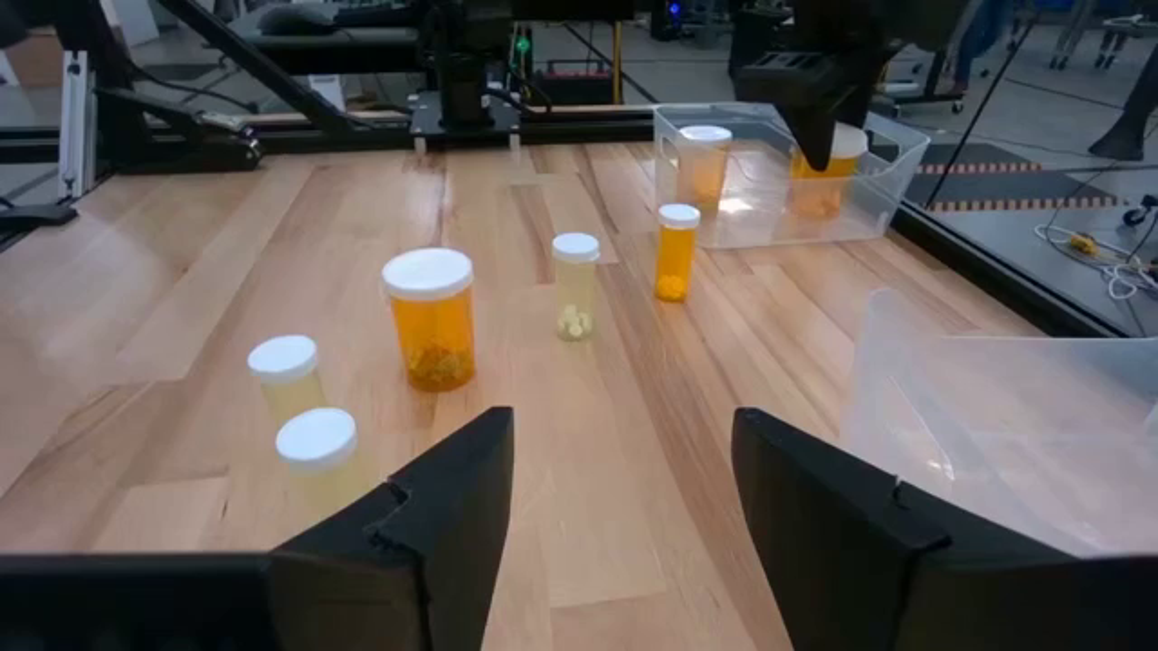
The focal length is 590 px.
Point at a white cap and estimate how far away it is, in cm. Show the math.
Position in the image: (427, 273)
Edge pixels: (382, 274), (471, 274)
Apparent size = 471 - 382 = 89 px
Actual size: about 4.4 cm
Depth = focal length * actual size / apparent size = 590 * 4.4 / 89 = 29.2 cm
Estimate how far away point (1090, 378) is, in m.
0.31
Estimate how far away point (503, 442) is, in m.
0.09
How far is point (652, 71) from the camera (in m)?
4.52
